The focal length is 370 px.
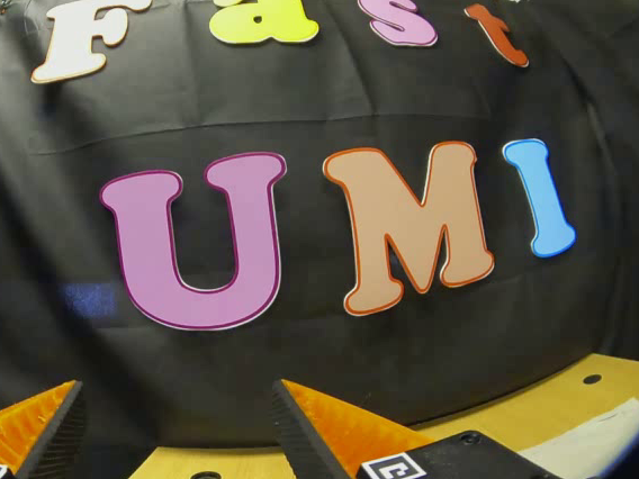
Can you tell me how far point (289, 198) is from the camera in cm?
56.9

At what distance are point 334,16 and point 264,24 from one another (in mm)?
170

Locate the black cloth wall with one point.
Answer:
(25,209)

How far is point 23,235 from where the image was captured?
472 mm

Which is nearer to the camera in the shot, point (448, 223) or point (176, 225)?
point (176, 225)

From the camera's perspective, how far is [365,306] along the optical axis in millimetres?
586

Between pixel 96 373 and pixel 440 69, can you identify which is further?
pixel 440 69

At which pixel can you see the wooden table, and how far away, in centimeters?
[239, 477], 50.8 centimeters

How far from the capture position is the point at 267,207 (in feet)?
1.84

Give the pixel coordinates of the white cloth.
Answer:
(593, 443)

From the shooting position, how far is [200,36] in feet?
1.94

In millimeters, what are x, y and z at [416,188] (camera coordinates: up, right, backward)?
(98, 179, -628)

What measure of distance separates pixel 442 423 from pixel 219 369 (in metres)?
0.48

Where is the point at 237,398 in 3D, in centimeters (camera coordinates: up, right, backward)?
(-31.0, -11.7, -55.4)

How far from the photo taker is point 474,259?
2.105 ft

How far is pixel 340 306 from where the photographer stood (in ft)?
1.90

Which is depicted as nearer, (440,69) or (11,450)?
(11,450)

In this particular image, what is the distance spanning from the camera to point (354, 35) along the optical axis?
66.7cm

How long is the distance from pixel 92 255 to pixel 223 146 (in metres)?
0.31

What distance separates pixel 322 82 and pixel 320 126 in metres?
0.11
